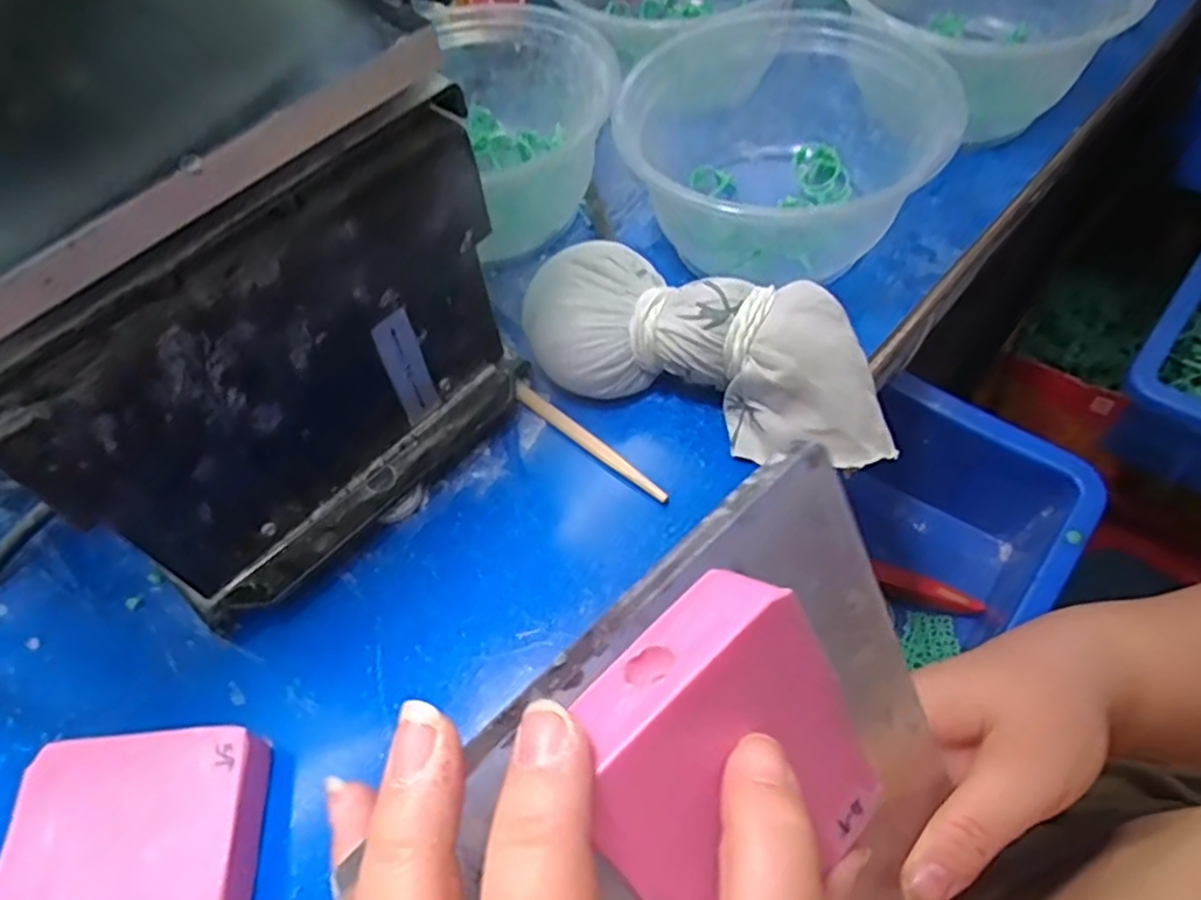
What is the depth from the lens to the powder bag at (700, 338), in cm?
28.2
